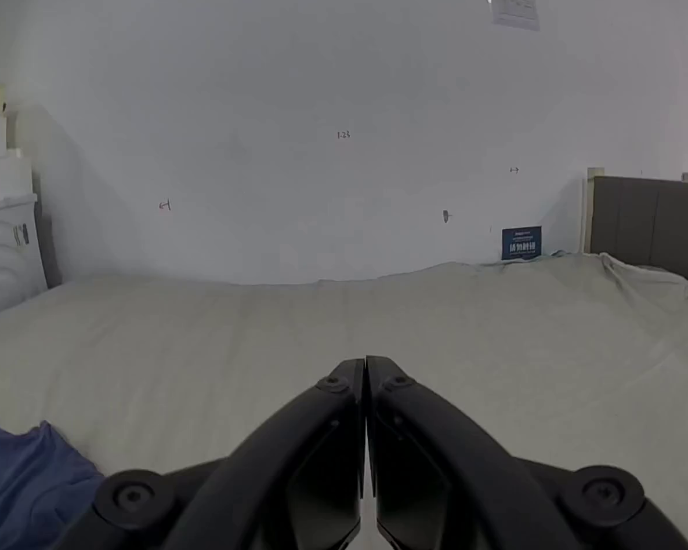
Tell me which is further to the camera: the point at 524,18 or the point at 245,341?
the point at 524,18

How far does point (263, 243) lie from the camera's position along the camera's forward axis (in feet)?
3.511

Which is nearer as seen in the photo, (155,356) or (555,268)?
(155,356)

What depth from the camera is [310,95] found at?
93.2cm

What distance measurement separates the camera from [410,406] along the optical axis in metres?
0.081

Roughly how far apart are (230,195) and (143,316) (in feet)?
1.568

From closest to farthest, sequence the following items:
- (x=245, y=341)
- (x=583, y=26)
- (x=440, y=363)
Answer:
(x=440, y=363)
(x=245, y=341)
(x=583, y=26)

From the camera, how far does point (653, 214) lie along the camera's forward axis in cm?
66.8

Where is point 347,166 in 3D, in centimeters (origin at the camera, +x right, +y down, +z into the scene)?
(0.8, -34.1, 100.5)

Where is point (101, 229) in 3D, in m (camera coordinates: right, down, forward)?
(-0.928, -0.129, 1.046)

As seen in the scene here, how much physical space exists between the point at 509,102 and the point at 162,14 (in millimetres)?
1302

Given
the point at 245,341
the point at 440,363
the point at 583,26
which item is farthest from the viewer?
the point at 583,26

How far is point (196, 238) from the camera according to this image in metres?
1.061

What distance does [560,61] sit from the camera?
890 mm

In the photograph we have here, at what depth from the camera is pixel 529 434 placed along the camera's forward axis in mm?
361

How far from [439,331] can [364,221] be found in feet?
1.685

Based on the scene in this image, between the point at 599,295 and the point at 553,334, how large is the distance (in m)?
0.245

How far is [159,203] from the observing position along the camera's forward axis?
40.29 inches

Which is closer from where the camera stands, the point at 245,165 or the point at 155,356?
the point at 155,356

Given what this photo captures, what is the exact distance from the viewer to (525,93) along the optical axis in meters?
0.934

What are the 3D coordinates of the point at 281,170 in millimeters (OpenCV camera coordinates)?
(-204, -326, 1002)

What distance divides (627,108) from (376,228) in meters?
1.245

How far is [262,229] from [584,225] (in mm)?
1201
